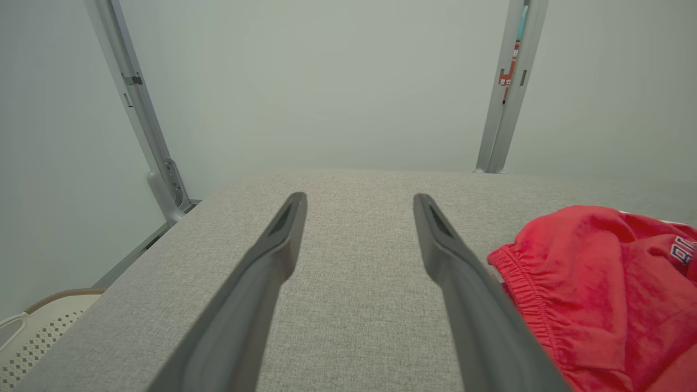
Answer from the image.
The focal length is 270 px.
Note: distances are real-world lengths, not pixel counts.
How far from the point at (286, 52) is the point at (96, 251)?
Close to 672mm.
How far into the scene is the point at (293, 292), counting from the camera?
Looks like 246mm.
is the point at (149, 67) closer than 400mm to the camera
no
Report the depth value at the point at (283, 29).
Around 640mm.
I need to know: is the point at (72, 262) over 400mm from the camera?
yes
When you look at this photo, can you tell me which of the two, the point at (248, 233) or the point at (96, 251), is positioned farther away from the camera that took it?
the point at (96, 251)
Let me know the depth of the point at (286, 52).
Maybe 665mm.
